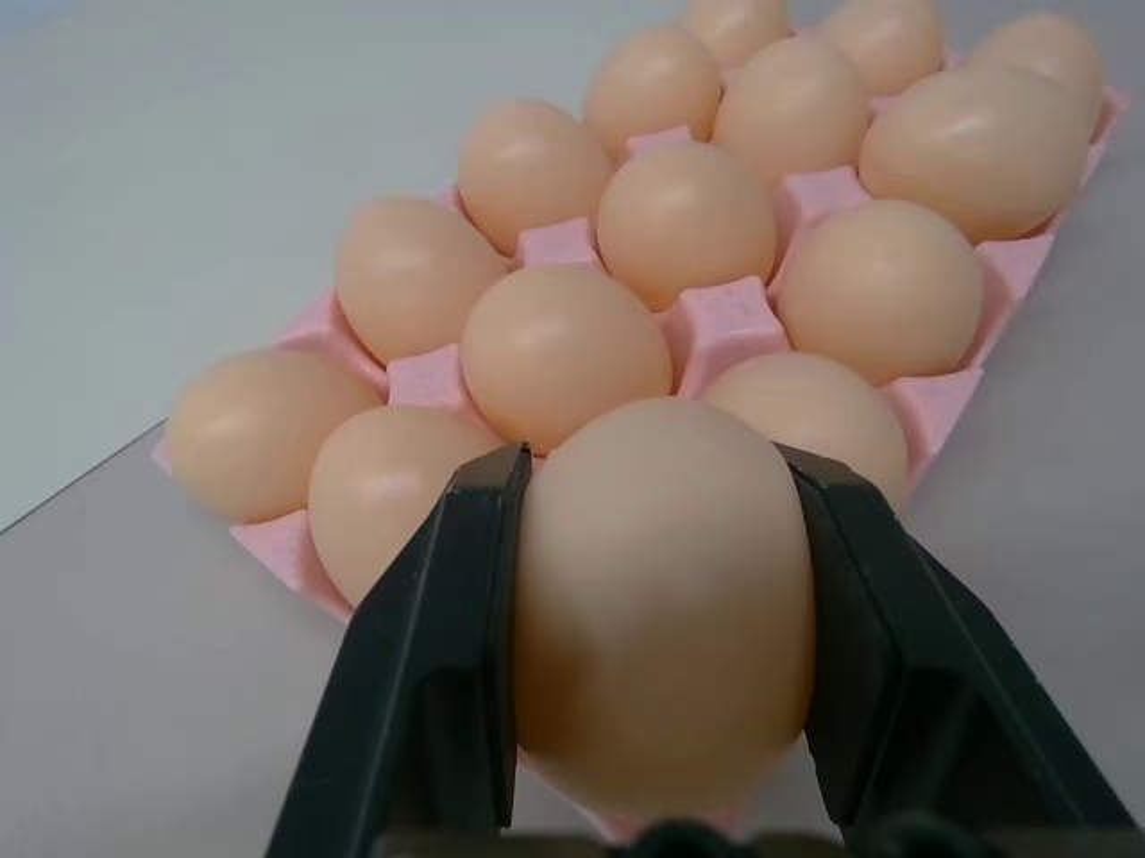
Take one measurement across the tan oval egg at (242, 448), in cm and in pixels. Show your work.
True span ≈ 3.7 cm
Endpoints: (203, 503), (311, 354)
Span in the image = √((311 − 203)² + (503 − 354)²) = 184 px
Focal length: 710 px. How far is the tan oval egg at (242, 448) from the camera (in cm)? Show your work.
Distance from the camera = focal length × true span ÷ span in the image = 710 × 3.7 ÷ 184 = 14.3 cm
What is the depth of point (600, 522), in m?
0.075
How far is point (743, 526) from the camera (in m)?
0.074
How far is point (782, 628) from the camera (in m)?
0.074
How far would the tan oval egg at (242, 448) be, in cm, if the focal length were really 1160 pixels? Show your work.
Distance from the camera = focal length × true span ÷ span in the image = 1160 × 3.7 ÷ 184 = 23.3 cm
